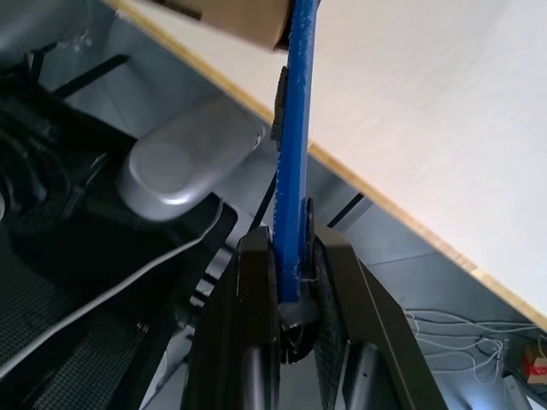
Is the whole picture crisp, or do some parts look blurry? Some parts look blurry, including the brown object at the top edge.
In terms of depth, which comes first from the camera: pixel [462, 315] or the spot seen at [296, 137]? The spot seen at [296, 137]
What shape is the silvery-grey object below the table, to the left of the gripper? Long with rounded ends
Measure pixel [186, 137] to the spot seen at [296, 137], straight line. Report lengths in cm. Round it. About 32 centimeters
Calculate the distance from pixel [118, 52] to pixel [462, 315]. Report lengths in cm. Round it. About 120 centimeters
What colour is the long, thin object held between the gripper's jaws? It is blue.
